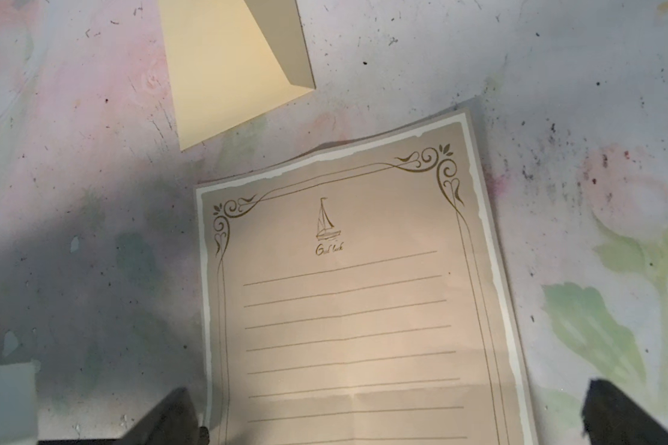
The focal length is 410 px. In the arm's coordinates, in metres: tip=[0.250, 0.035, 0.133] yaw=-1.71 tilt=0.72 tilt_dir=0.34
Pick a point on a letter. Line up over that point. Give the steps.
Letter: pixel (360, 328)
Where the gripper would land: (471, 316)
Gap right in the picture ≈ -0.062 m
Gap up in the picture ≈ -0.010 m
Picture right, in the arm's axes = (cos(yaw), sin(yaw)) = (cos(-1.71), sin(-1.71)) = (-0.139, -0.990)
Picture up, in the arm's axes = (-sin(yaw), cos(yaw)) = (0.990, -0.139)
Move = gap right * picture right + gap up * picture up = -0.062 * (-0.139, -0.990) + (-0.010) * (0.990, -0.139) = (-0.001, 0.063) m
Target = tip + move = (0.250, 0.035) + (-0.001, 0.063) = (0.249, 0.098) m
Distance to move = sqrt((-0.001)^2 + 0.063^2) = 0.063 m
Lined up to begin with (within 0.02 m)? 0.063 >= 0.02, so no
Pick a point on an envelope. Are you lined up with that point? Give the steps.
Envelope: pixel (217, 14)
Where the gripper would land: (471, 316)
Gap right in the picture ≈ -0.171 m
Gap up in the picture ≈ 0.186 m
Picture right, in the arm's axes = (cos(yaw), sin(yaw)) = (cos(-1.71), sin(-1.71)) = (-0.139, -0.990)
Picture up, in the arm's axes = (-sin(yaw), cos(yaw)) = (0.990, -0.139)
Move = gap right * picture right + gap up * picture up = -0.171 * (-0.139, -0.990) + 0.186 * (0.990, -0.139) = (0.208, 0.143) m
Target = tip + move = (0.250, 0.035) + (0.208, 0.143) = (0.458, 0.178) m
Distance to move = sqrt(0.208^2 + 0.143^2) = 0.252 m
Lined up (within 0.02 m)? 0.252 >= 0.02, so no
